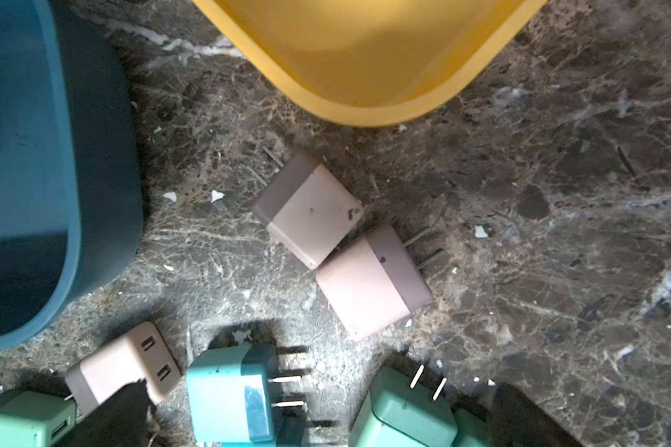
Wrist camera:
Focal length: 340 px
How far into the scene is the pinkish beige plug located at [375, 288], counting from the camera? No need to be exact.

around 6in

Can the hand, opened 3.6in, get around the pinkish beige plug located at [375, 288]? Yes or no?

yes

